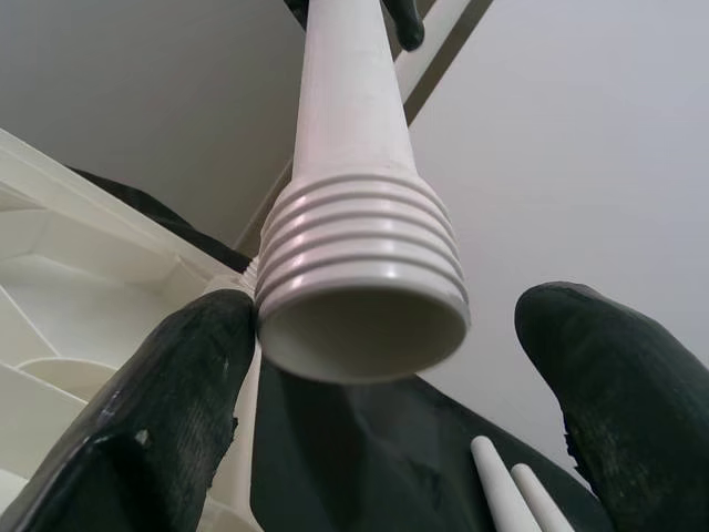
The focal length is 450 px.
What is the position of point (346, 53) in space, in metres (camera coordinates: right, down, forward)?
(-0.002, -0.064, 0.138)

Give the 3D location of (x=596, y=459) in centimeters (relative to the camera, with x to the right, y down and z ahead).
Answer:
(4.0, 3.3, 7.4)

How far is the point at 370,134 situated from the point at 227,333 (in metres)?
0.06

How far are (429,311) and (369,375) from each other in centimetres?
2.5

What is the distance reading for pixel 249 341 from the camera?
8.7cm

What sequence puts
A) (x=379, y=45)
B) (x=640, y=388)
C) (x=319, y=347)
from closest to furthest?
(x=640, y=388)
(x=319, y=347)
(x=379, y=45)

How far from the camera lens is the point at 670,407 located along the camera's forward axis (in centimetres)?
6.1

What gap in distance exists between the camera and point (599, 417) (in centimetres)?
7.3

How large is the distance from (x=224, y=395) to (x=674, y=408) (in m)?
0.07

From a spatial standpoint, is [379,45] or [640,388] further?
[379,45]

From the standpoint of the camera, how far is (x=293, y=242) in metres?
0.09

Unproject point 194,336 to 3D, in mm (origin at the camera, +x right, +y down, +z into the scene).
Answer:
(-26, 12, 74)

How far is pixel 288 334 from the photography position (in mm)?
92

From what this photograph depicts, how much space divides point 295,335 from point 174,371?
3.1 centimetres

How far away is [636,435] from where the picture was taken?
6.6cm

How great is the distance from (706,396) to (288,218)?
0.237 ft

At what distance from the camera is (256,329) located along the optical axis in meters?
0.09

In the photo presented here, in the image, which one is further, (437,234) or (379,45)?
(379,45)

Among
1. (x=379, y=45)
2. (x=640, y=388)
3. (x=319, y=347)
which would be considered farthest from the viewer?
(x=379, y=45)

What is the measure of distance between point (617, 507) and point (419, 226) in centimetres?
5.5

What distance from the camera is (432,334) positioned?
8.9cm

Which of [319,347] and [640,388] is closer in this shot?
[640,388]

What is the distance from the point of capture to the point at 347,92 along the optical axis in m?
0.12
